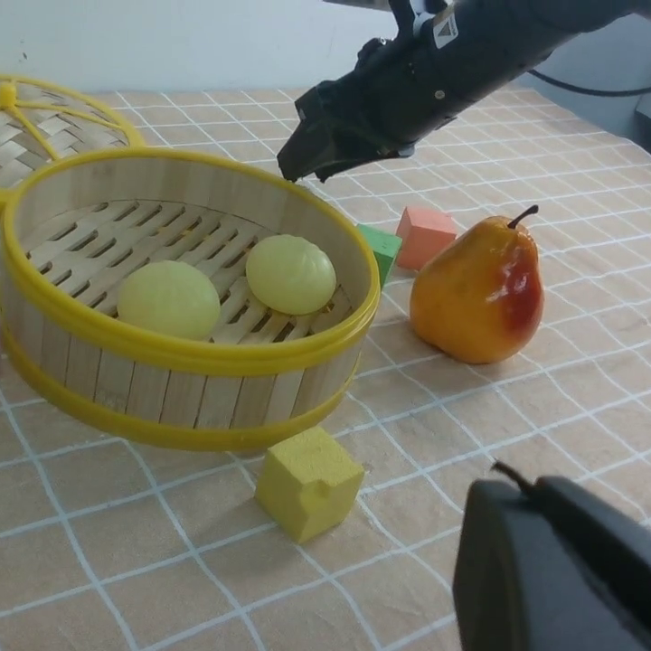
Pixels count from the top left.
(1) In the real world, how wide is the basket at (x=121, y=209)? No need to be exact. Spell it out.
Solution: Twenty centimetres
(2) How much distance separates the camera from the basket at (x=121, y=209)? No need to be exact. Spell it out.
Solution: Fifty-five centimetres
